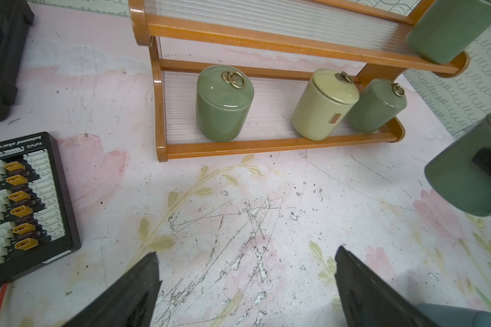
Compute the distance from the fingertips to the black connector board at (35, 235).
About 22.8 cm.
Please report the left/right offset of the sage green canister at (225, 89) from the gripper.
That's 2.7 cm to the left.
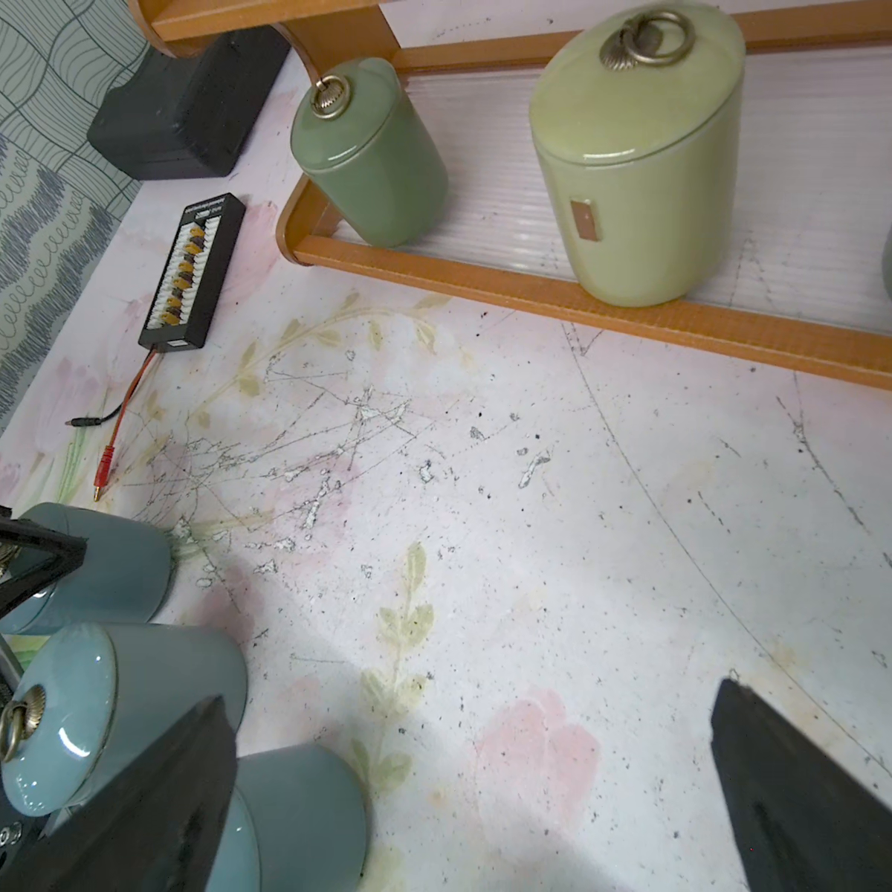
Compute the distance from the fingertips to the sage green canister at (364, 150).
About 27.3 cm.
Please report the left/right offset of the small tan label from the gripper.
That's 4.5 cm to the right.
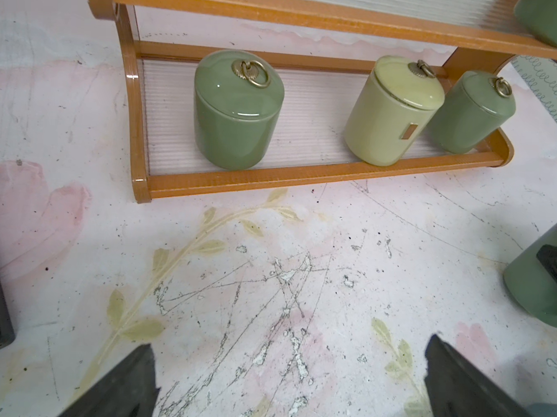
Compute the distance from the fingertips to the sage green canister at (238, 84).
About 18.9 cm.
